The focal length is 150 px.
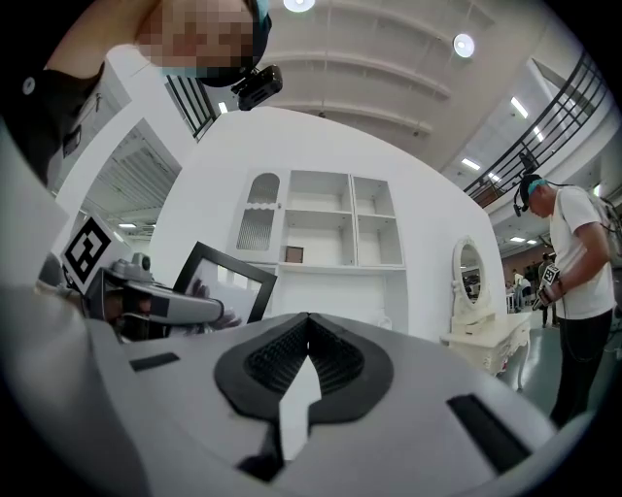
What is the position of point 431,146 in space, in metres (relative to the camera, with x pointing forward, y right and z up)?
(3.518, 4.016, 3.290)

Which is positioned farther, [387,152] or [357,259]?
[387,152]

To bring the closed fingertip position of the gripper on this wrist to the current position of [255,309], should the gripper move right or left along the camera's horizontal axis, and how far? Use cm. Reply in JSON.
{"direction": "left", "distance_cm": 5.8}

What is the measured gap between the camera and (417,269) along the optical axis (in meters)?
0.984

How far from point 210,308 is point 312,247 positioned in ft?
2.915

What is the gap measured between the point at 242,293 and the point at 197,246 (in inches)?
3.34

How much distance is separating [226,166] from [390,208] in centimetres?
154.0

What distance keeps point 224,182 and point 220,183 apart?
4.2 cm

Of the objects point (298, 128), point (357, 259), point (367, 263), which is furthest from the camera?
point (298, 128)

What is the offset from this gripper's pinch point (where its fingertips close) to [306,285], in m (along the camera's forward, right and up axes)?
(0.836, -0.021, -0.222)

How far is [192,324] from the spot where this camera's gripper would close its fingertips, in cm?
12.0

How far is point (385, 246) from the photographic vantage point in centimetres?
94.2

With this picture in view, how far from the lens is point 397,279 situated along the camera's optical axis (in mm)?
805

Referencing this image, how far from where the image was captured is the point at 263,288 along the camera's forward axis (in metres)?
0.166

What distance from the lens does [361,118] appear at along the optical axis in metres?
3.676

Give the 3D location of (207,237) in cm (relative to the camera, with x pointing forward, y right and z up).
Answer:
(102.2, -82.0, 5.5)

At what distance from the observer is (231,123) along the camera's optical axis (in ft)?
5.228

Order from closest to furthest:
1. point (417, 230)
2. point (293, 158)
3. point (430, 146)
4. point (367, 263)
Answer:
point (367, 263)
point (417, 230)
point (293, 158)
point (430, 146)

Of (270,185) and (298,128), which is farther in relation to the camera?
(298,128)

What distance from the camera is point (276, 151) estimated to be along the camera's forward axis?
1.339 meters

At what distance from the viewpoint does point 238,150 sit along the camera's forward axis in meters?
1.357

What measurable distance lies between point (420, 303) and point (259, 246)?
3.849 ft

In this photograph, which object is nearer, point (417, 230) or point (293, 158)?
point (417, 230)

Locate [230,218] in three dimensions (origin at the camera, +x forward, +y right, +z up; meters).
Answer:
(1.076, -0.639, 0.203)

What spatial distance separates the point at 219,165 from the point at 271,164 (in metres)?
0.593

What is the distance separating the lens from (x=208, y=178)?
1.228 m

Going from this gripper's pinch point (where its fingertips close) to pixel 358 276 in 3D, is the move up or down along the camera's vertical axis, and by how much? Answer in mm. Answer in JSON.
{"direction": "down", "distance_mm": 168}
